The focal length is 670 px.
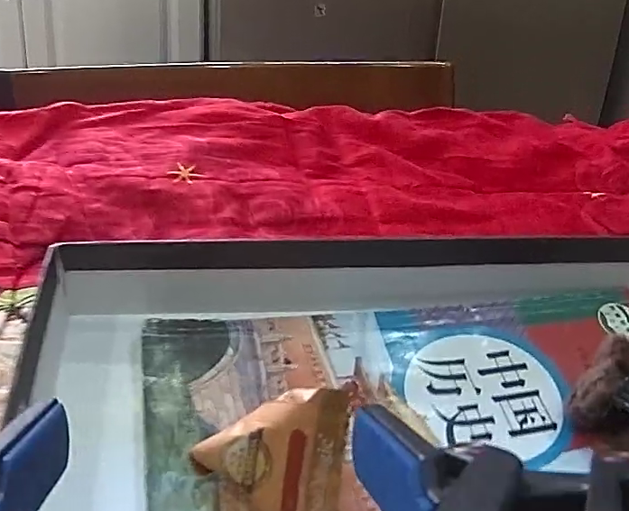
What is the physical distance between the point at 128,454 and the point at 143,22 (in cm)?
149.2

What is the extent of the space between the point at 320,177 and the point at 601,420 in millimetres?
232

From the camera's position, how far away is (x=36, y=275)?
0.321 metres

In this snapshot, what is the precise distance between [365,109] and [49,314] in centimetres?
39.8

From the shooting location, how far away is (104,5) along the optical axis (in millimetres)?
1491

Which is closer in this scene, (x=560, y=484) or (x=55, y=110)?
(x=560, y=484)

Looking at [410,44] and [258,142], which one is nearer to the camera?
[258,142]

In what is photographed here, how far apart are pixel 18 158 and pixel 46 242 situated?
0.337 feet

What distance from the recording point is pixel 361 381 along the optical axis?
0.276 meters

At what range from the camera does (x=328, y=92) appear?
59.4 centimetres

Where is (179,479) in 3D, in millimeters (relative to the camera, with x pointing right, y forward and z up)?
(-47, 226, -80)

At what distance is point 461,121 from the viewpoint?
50.4cm

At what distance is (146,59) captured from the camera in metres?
1.588

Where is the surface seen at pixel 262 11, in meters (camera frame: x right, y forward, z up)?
(-0.092, 1.232, 0.471)

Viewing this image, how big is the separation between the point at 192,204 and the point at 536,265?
191mm

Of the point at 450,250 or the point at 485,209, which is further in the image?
the point at 485,209

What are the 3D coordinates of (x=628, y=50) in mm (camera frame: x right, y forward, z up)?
(759, 1421, 475)

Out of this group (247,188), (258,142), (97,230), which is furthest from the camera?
(258,142)

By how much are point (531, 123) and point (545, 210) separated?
123mm

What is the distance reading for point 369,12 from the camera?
4.137 ft

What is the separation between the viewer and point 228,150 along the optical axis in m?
0.423

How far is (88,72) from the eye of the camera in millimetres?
572

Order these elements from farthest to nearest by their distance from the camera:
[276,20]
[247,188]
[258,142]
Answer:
1. [276,20]
2. [258,142]
3. [247,188]
